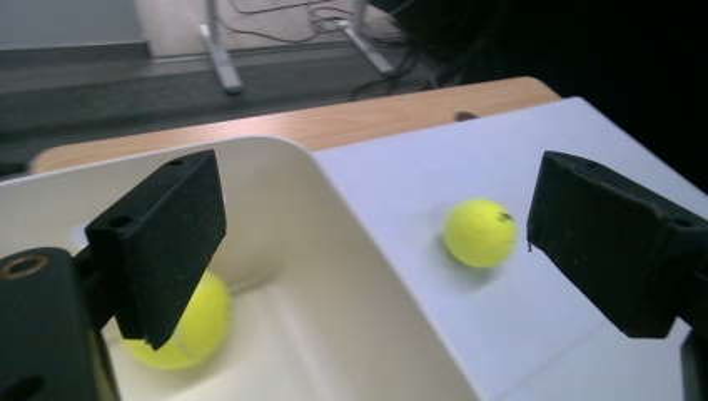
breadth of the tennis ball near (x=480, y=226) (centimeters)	6.3
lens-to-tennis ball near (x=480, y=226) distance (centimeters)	31.9
